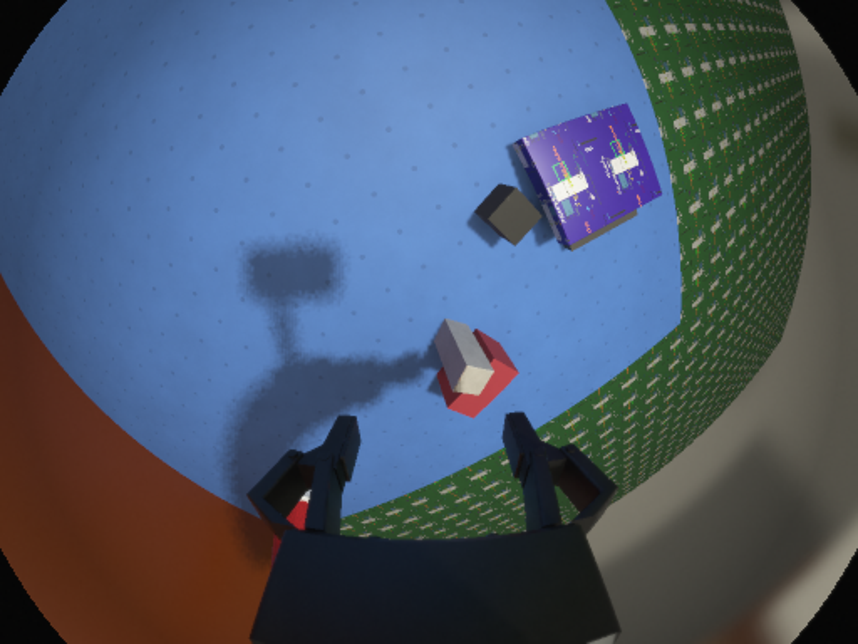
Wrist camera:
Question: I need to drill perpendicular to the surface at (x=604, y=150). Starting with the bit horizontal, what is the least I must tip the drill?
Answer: 77°.

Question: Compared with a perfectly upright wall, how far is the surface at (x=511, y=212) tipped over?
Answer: 90°.

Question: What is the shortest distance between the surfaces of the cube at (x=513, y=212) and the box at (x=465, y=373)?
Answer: 9 cm.

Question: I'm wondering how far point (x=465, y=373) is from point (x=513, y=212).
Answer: 12 cm.

